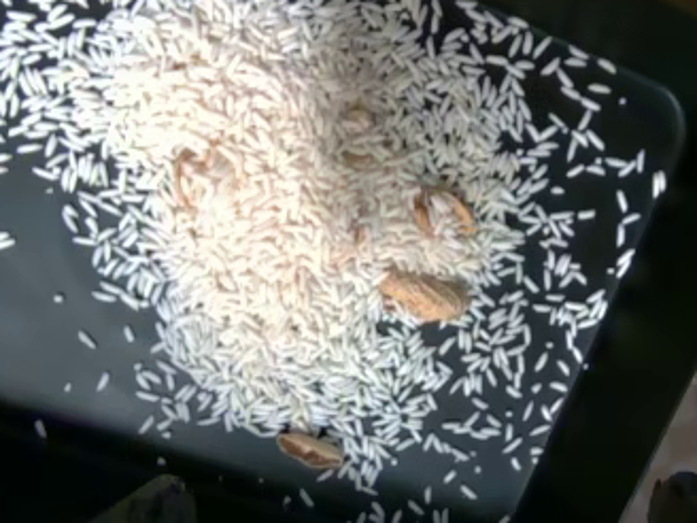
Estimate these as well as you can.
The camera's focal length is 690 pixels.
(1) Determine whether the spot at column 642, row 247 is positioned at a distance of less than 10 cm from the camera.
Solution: No
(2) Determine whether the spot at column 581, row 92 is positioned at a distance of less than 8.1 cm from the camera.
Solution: No
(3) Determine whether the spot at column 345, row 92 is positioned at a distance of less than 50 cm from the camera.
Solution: Yes
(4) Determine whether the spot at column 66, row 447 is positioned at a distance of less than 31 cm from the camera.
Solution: Yes
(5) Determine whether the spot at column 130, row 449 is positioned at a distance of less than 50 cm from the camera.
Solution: Yes
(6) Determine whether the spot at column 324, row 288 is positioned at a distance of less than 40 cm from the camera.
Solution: Yes
